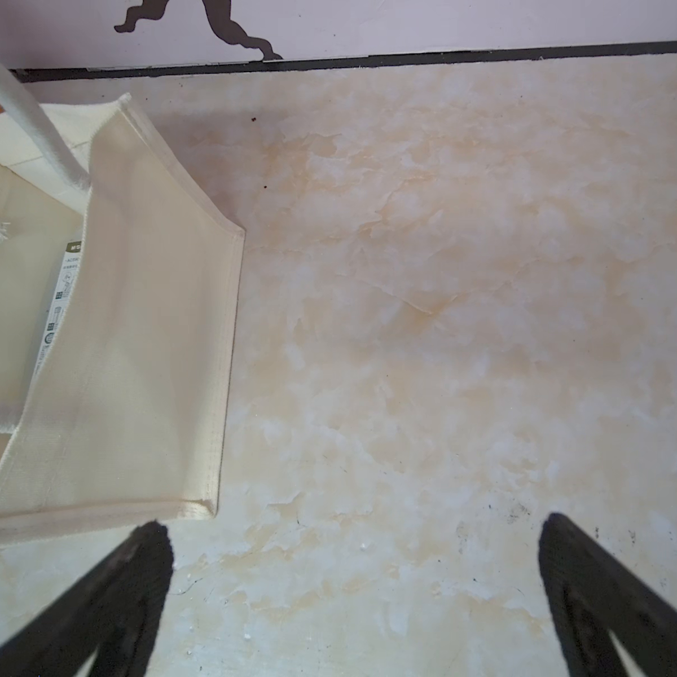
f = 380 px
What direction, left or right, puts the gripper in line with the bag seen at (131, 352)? Hmm, left.
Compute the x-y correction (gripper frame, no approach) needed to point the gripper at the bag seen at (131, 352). Move the gripper 13.7 centimeters to the left and 2.6 centimeters down.
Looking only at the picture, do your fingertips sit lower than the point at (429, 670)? No.
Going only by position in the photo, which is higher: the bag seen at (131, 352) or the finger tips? In the photo, the bag seen at (131, 352) appears higher than the finger tips.
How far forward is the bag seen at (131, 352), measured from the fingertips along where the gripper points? About 13.4 centimeters along the axis.
